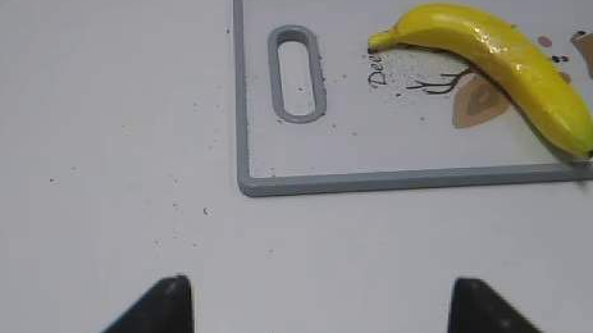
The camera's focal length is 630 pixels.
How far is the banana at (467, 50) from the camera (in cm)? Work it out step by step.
Real size ≈ 16.1 cm
Edges: (401, 16), (589, 115)
Apparent size = √((589 - 401)² + (115 - 16)²) = 212 px
Depth = focal length × real size / apparent size = 630 × 16.1 / 212 = 47.8 cm
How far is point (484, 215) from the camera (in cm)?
41.1
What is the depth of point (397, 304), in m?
0.368
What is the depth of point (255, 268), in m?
0.380
